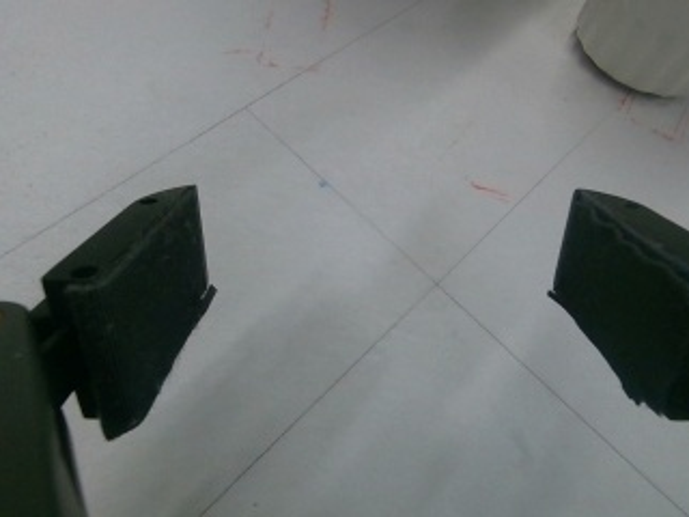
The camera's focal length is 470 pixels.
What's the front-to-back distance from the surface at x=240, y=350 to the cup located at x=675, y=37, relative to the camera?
30 mm.
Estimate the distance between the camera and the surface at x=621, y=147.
176 mm.
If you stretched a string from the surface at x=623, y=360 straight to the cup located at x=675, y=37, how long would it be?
139 mm.
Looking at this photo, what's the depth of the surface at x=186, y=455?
117 mm.
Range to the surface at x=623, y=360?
82 mm.
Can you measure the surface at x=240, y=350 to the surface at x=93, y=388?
60 mm.
